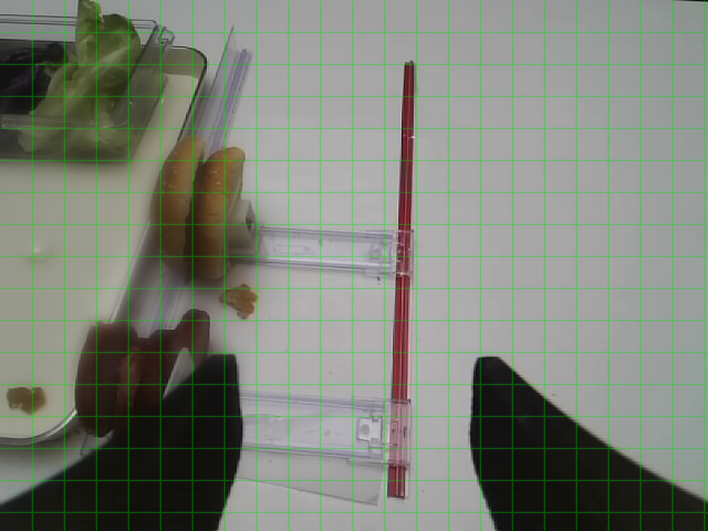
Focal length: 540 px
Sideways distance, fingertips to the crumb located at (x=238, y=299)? left: 70 mm
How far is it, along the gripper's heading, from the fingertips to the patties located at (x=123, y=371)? 111 mm
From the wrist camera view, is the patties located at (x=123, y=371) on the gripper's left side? yes
